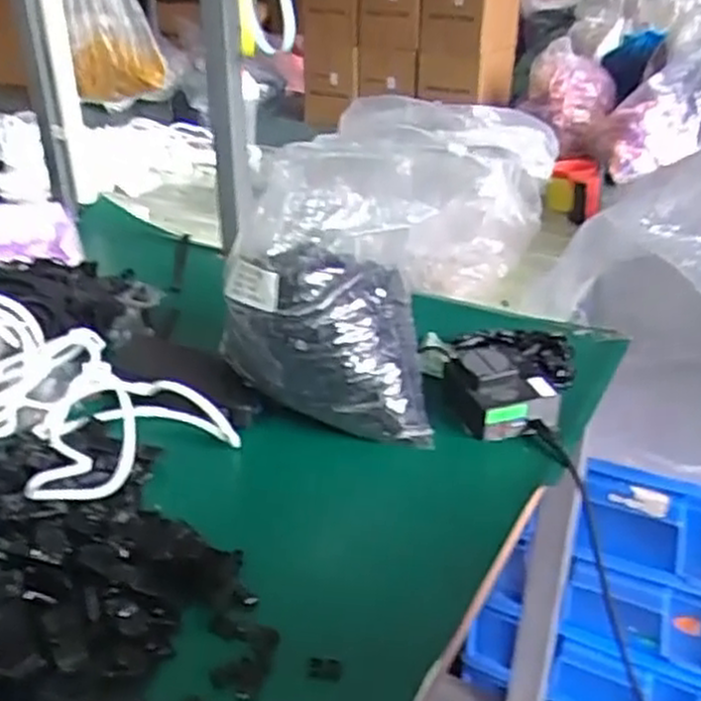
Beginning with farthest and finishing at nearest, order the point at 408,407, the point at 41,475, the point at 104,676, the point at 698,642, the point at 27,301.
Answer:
the point at 698,642
the point at 27,301
the point at 408,407
the point at 41,475
the point at 104,676

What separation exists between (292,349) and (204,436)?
0.114 m

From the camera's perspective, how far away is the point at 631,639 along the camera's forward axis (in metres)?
1.047

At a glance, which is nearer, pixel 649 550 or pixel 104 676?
pixel 104 676

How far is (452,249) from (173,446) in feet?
1.798

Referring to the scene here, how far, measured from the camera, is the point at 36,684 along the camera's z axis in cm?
41.5

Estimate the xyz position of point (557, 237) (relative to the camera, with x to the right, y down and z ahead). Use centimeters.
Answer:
(31.9, -17.5, 123.0)

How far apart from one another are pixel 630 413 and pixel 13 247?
77.5 cm

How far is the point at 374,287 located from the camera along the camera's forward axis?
0.629 meters

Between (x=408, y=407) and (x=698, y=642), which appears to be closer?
(x=408, y=407)

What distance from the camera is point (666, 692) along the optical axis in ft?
3.449

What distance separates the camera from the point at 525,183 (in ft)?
3.862

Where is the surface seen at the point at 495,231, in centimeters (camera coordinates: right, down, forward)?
(19.8, -16.3, 109.0)

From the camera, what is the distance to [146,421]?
666mm

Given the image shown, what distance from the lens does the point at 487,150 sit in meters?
1.143

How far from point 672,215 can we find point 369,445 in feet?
1.518

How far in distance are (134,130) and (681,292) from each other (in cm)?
117.7

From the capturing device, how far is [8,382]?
67.5 centimetres

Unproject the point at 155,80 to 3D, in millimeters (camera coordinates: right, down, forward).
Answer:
(-258, -356, 1036)

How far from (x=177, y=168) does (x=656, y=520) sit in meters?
1.172

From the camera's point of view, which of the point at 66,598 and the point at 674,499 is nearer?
the point at 66,598

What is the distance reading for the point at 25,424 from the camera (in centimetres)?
66.9

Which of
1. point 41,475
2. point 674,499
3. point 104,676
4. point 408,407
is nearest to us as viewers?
point 104,676
